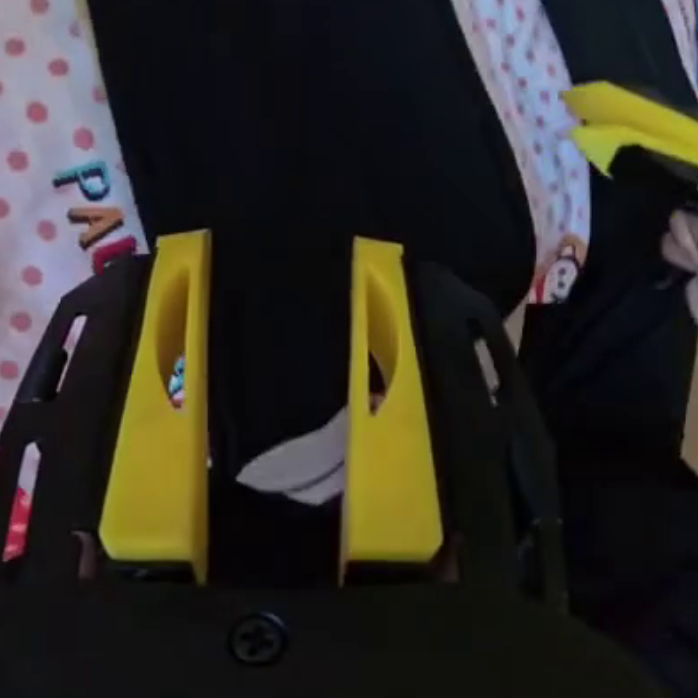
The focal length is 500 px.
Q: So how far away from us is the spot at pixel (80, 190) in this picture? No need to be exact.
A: 0.18 meters
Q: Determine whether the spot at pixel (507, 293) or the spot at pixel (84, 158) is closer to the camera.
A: The spot at pixel (84, 158)
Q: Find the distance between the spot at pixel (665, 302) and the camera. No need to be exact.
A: 0.49 meters
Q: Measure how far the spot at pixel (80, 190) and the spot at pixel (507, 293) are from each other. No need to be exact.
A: 0.27 meters
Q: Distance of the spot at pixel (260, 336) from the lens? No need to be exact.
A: 0.24 meters
